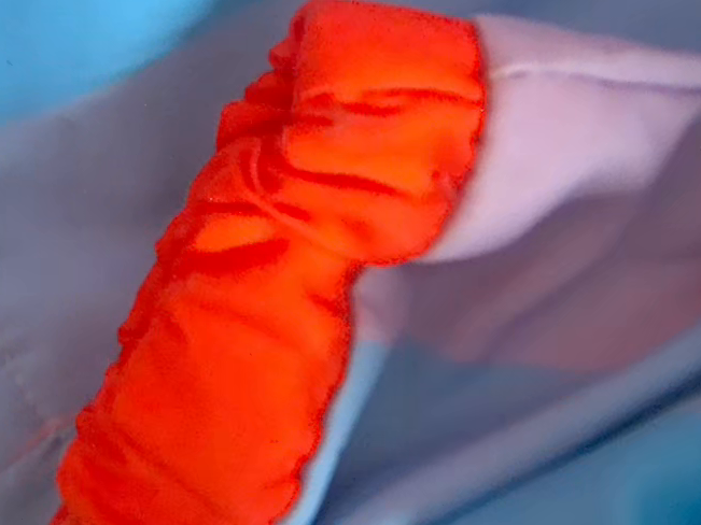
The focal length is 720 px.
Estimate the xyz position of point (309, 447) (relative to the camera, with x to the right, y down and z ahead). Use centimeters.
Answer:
(-0.5, 1.8, 8.3)

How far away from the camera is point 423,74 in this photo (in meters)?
0.080

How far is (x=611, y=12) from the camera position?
10.0cm

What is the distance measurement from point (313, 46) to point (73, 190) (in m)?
0.033

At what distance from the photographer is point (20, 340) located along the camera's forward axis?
87 millimetres

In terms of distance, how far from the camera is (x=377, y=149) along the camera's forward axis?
0.263 feet

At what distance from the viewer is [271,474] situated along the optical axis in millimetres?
81

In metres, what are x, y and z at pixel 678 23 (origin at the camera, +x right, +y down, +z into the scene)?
(0.040, -0.029, 0.102)

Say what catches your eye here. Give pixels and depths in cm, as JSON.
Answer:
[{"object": "red elastic cuff", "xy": [264, 296], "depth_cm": 8.0}]

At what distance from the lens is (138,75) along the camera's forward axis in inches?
3.22

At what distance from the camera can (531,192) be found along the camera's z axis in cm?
9.0

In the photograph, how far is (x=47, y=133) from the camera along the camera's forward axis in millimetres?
80

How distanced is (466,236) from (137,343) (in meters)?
0.039
